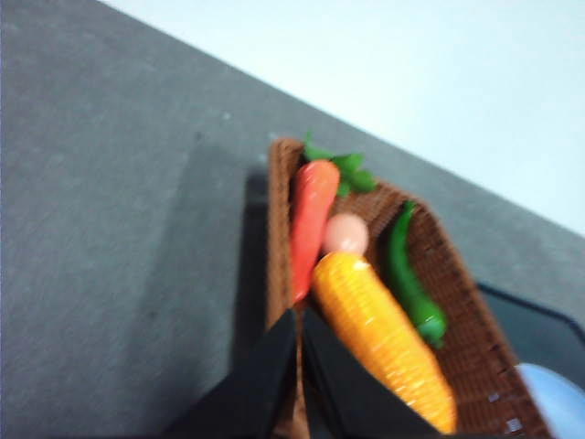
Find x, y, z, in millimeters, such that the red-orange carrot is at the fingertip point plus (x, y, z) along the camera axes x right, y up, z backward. (15, 67, -242)
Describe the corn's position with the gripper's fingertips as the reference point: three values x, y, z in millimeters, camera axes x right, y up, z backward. (45, -37, -150)
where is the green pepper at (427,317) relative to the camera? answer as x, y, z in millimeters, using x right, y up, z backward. (99, -76, -324)
